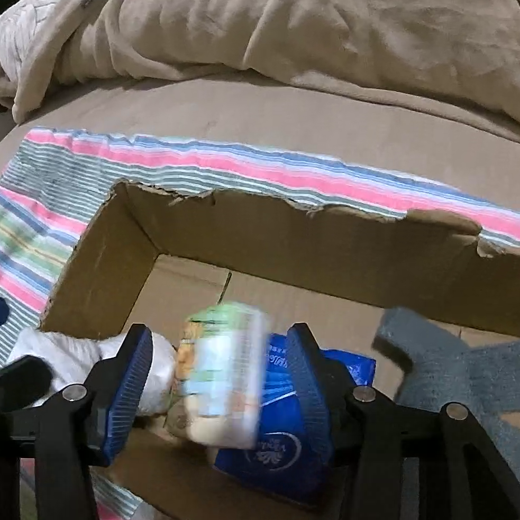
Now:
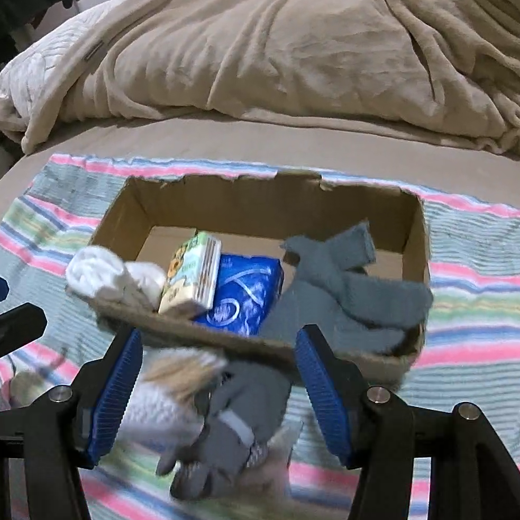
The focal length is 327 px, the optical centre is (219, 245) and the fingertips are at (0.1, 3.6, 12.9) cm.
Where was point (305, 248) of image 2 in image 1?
[424, 349]
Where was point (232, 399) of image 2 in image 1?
out of view
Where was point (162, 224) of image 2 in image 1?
[174, 253]
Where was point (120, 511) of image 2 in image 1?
out of view
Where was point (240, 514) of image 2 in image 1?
out of view
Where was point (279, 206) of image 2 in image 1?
[384, 258]
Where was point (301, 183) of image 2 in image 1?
[442, 236]
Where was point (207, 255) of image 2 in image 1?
[243, 353]
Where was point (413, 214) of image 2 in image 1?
out of view
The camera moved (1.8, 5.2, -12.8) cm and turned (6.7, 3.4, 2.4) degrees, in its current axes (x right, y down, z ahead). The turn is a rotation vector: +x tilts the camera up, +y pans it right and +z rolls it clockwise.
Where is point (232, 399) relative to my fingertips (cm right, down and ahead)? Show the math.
Same point in image 1: out of view, so can't triangulate
Depth: about 17.2 cm
Right of the camera: about 0.7 cm
Down from the camera: about 8.8 cm
From the fingertips = (right, down, depth) - fingertips = (0.7, 8.8, 17.2) - (0.1, 3.6, 12.9) = (0.6, 5.2, 4.3) cm
Between the fingers? no
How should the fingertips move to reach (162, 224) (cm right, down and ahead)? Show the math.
Same point in image 1: (174, 253)
Lens distortion: small
With the camera's turn undone = (174, 253) rotated by (-6.7, -3.4, -2.4) degrees = (155, 294)
Parallax in y = 294 - 224 = 70 px
Pixels from centre = 294 - 245 = 49 px
Depth = (focal length * move down - pixels from centre * move ahead) / parallax = (327 * 5.2 - 49 * (-12.8)) / 70 = (1700.4 - (-627.2)) / 70 = 2327.6 / 70 = 33.3 cm
Right of the camera = (x - centre x) * depth / focal length = (162 - 219) * 33.3 / 327 = -5.8 cm
Down from the camera = (y - centre y) * depth / focal length = (224 - 245) * 33.3 / 327 = -2.1 cm
From the fingertips = (right, down, depth) - fingertips = (-5.8, -2.1, 33.3) - (0.1, 3.6, 12.9) = (-5.9, -5.7, 20.4) cm
Between the fingers? no
